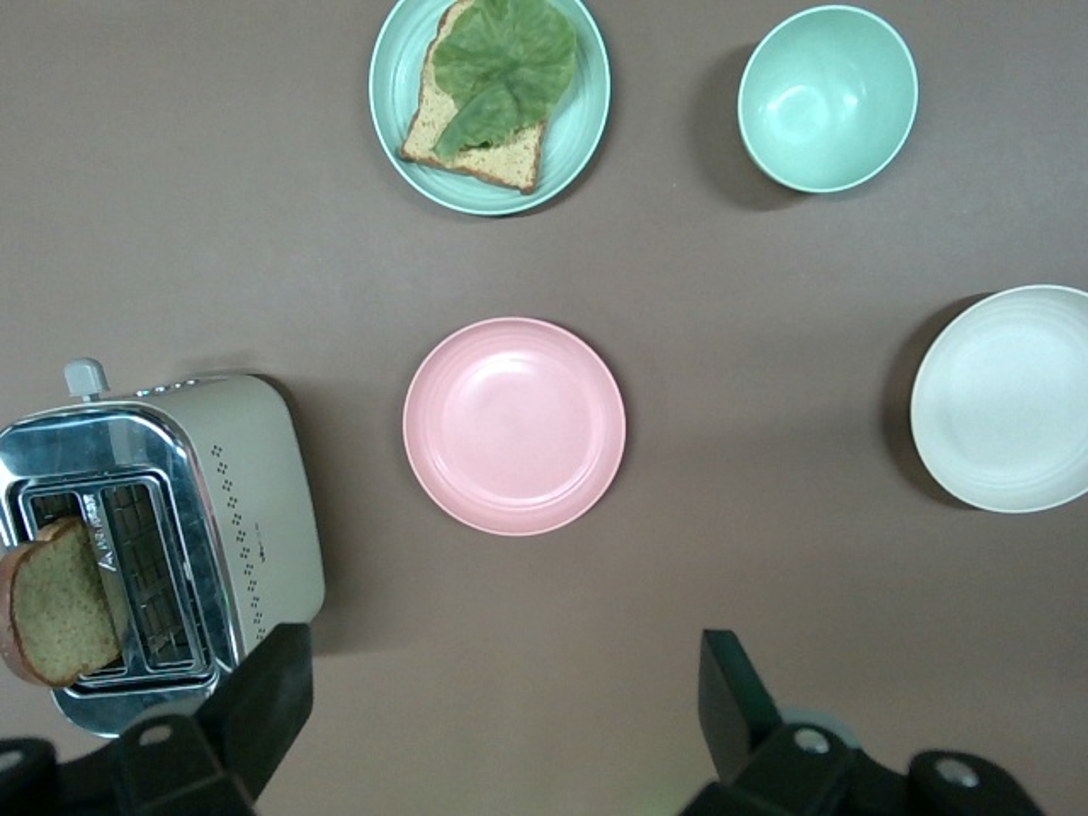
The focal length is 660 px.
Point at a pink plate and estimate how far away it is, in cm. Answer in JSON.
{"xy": [514, 427], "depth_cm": 60.5}
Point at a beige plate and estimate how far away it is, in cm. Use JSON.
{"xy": [1007, 398], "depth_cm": 56.8}
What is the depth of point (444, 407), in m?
0.60
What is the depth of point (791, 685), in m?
0.64
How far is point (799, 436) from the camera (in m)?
0.60
